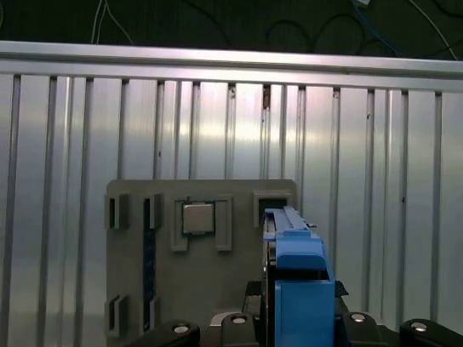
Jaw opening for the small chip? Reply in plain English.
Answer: About 3.2 centimeters, judging by the image.
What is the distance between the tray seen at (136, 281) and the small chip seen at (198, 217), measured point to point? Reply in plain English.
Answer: I'd say 9.8 centimeters.
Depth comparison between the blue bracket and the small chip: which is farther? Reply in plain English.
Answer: The more distant is the small chip.
